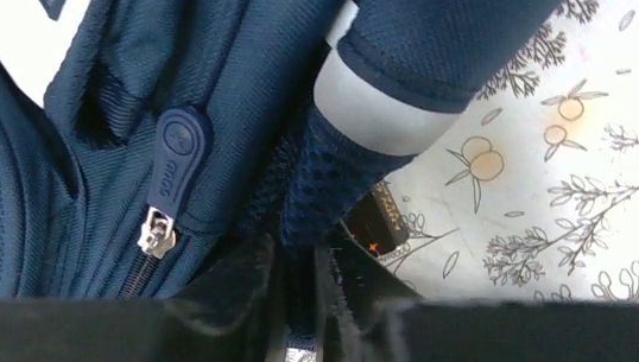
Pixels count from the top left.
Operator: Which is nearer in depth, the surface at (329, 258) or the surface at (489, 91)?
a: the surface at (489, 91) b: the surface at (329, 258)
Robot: b
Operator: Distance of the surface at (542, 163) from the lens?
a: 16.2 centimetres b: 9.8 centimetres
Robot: a
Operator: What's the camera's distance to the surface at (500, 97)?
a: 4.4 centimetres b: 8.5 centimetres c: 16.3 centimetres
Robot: c
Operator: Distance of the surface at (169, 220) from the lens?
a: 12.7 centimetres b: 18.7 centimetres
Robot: a
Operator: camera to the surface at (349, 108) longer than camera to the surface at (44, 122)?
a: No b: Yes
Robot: a
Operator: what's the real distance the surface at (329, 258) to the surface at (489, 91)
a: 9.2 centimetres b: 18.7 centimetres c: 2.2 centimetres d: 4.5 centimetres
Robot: a
